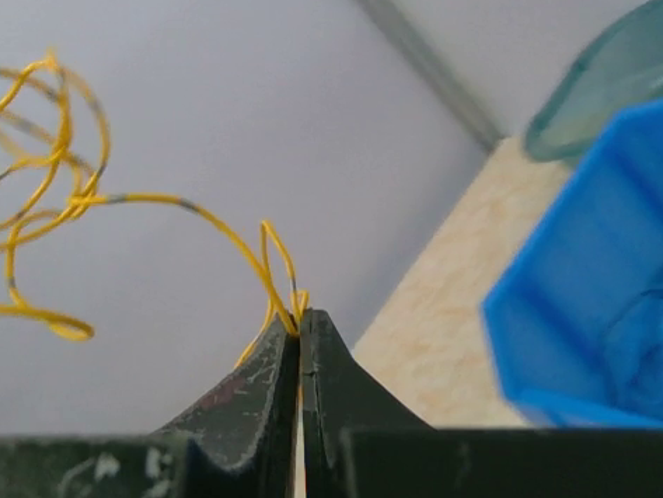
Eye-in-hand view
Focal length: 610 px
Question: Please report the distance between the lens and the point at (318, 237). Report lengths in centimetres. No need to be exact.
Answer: about 82 centimetres

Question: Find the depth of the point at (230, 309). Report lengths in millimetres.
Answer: about 759 millimetres

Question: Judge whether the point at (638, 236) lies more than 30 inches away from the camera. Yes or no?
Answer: no

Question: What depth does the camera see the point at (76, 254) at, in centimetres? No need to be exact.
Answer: about 69 centimetres

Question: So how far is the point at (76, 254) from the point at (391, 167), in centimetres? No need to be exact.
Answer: about 44 centimetres

